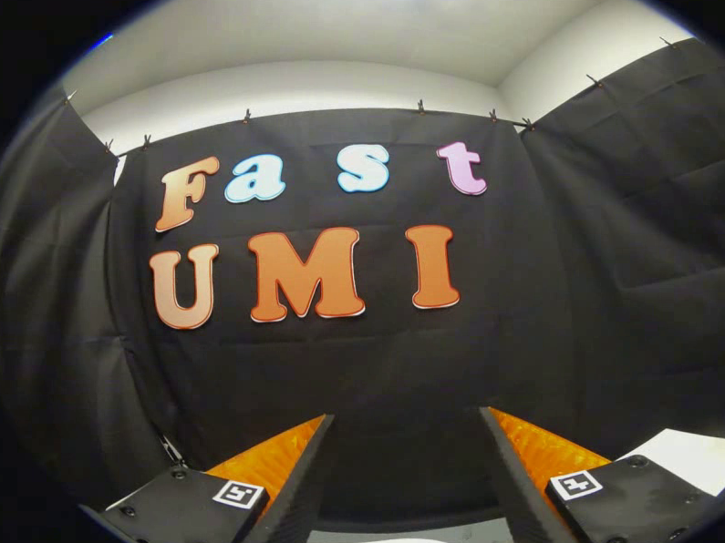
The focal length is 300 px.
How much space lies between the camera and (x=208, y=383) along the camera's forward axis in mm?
958

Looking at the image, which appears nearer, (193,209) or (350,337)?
(350,337)

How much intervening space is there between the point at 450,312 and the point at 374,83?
9.287 feet

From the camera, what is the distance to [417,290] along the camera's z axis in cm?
104.0

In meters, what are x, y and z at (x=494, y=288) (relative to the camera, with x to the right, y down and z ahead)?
(0.501, 0.068, 1.058)

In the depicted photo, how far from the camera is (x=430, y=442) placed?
0.893 meters

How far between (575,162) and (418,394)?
4.856 feet

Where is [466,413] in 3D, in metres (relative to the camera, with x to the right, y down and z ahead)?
(0.361, 0.583, 0.912)

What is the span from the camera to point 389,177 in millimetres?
1205

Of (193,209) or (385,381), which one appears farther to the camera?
(193,209)

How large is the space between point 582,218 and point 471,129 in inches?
31.62

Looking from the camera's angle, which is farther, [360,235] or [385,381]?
[360,235]

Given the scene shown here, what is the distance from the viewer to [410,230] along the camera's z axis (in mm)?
1119

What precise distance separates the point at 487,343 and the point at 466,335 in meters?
0.090

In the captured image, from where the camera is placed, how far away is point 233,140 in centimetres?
125.0

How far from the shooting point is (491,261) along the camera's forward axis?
1098 millimetres

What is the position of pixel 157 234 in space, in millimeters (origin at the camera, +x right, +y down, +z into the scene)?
(-915, -208, 1085)

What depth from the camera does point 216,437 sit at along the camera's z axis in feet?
3.037

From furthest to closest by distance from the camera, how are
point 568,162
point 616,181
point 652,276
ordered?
1. point 568,162
2. point 616,181
3. point 652,276

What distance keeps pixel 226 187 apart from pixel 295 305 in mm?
680

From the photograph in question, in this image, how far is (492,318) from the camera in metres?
1.015

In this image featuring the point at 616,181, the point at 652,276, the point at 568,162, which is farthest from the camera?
the point at 568,162

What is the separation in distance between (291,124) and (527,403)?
1768 mm
